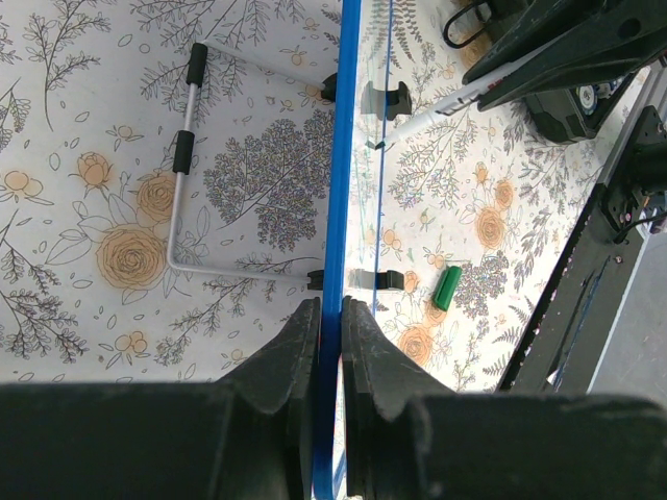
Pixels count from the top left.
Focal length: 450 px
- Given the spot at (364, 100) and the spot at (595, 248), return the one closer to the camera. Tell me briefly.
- Pretty sure it's the spot at (364, 100).
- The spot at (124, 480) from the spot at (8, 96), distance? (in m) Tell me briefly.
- Close to 0.286 metres.
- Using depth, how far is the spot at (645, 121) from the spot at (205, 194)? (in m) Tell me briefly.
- roughly 0.604 metres
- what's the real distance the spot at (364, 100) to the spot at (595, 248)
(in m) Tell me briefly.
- Approximately 0.491 metres.
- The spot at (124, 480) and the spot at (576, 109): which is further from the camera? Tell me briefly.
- That would be the spot at (576, 109).
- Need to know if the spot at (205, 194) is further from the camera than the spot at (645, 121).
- no
